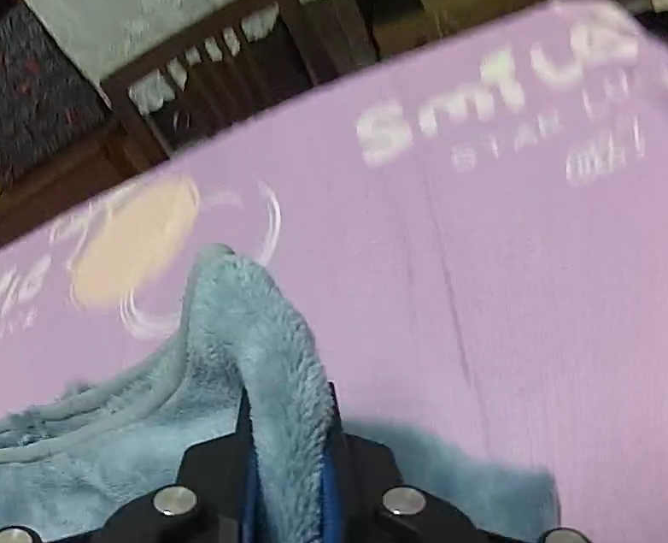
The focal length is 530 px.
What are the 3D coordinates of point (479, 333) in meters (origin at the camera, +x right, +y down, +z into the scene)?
(0.071, 0.030, 0.246)

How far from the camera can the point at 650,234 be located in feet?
0.77

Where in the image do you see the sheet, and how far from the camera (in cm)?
[591,351], 20.9 cm

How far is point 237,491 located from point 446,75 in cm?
41.2

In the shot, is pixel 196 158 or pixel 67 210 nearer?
pixel 196 158

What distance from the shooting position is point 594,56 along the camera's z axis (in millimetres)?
344

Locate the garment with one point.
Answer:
(20, 479)

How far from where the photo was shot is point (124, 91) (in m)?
0.77

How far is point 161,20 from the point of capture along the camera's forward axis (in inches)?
35.21

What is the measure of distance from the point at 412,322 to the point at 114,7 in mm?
935

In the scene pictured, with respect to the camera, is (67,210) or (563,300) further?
(67,210)

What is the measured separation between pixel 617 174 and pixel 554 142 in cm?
5.5

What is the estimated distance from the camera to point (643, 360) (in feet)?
0.63

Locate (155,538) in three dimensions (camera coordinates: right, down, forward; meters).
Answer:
(-0.025, 0.040, 0.067)

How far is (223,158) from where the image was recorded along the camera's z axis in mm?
492

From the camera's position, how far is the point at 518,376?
21.9 cm

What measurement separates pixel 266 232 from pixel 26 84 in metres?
1.17

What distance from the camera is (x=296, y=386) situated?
10.5cm

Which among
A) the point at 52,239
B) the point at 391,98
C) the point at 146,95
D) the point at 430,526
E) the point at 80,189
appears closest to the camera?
the point at 430,526
